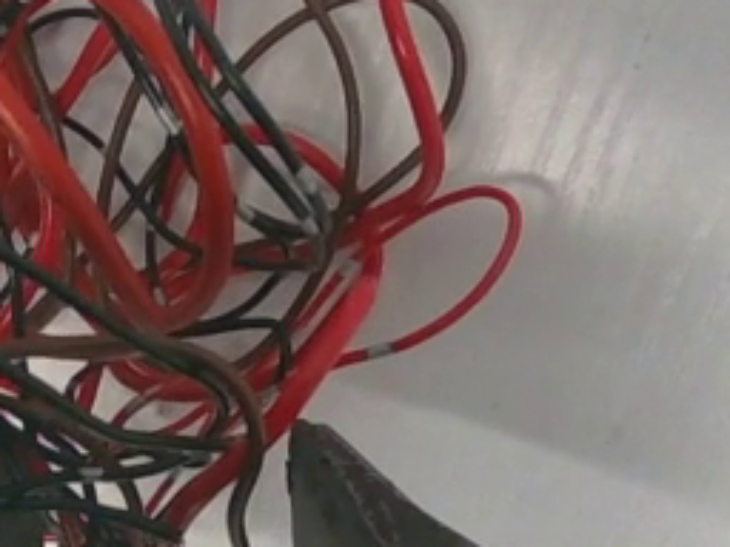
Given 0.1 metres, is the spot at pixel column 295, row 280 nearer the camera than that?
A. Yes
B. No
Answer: B. No
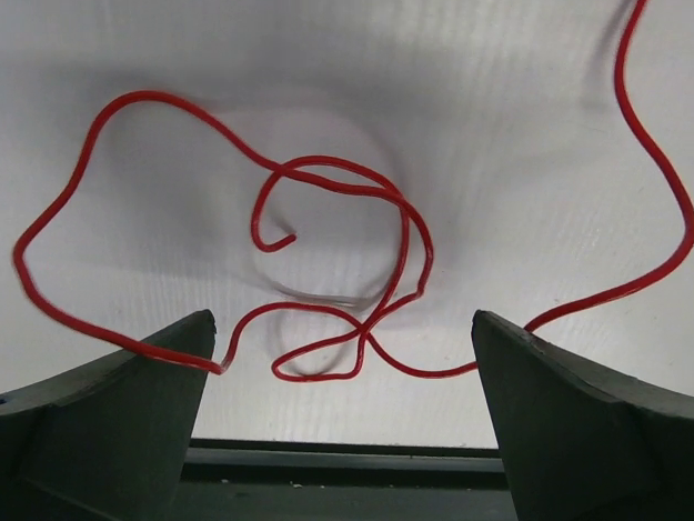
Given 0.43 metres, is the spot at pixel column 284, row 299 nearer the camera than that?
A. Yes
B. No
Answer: A. Yes
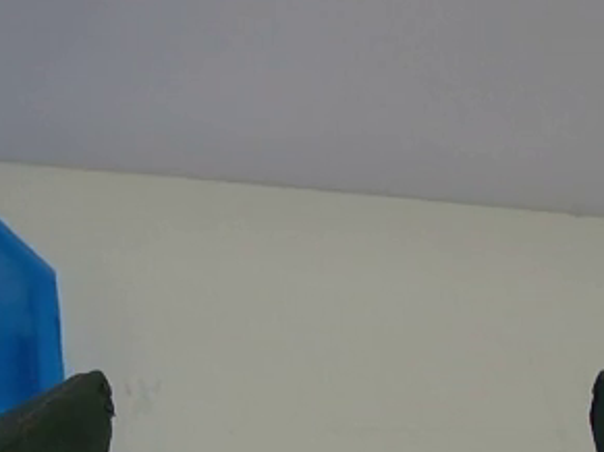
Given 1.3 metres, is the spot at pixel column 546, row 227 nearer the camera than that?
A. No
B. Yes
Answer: B. Yes
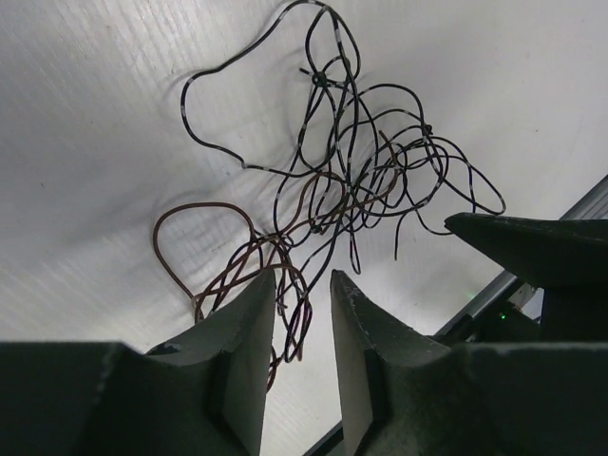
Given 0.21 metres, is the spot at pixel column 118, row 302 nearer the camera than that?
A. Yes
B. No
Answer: A. Yes
